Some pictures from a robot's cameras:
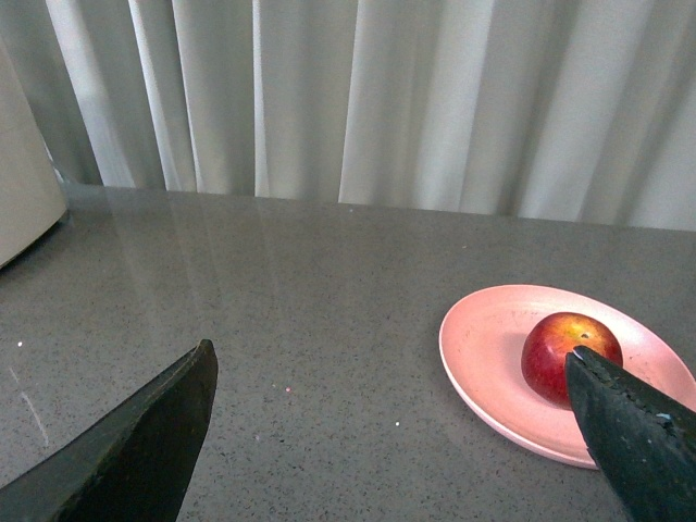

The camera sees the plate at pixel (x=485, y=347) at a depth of 17.6 in.
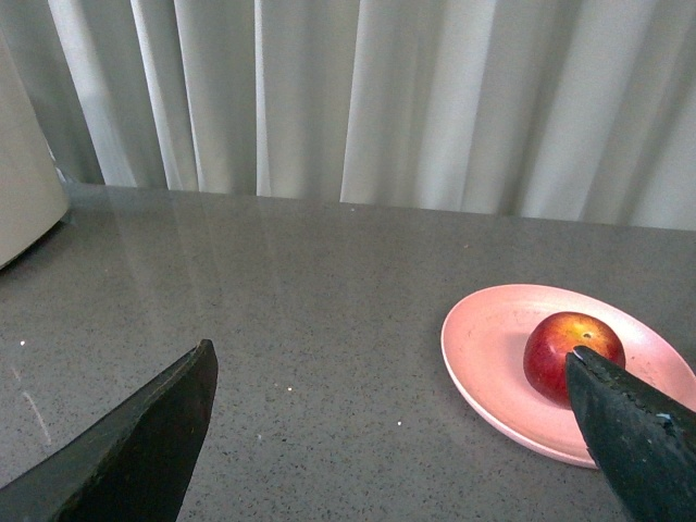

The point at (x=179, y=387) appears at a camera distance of 3.3 in.
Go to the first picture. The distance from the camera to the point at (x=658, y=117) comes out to 24.8 in.
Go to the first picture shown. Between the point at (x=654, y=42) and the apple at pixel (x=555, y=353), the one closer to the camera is the apple at pixel (x=555, y=353).
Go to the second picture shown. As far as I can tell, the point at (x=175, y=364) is 3.5 in from the camera.
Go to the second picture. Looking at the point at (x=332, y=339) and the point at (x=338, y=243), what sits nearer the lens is the point at (x=332, y=339).
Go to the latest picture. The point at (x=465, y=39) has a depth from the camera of 23.5 in.
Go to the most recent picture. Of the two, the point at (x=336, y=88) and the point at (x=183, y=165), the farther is the point at (x=183, y=165).
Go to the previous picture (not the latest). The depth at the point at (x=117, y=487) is 2.6 in.
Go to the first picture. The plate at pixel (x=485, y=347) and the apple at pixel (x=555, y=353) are 3.7 in apart.
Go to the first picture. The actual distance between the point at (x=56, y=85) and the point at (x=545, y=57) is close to 31.5 in.
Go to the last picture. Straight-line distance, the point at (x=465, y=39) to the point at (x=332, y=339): 17.8 in.
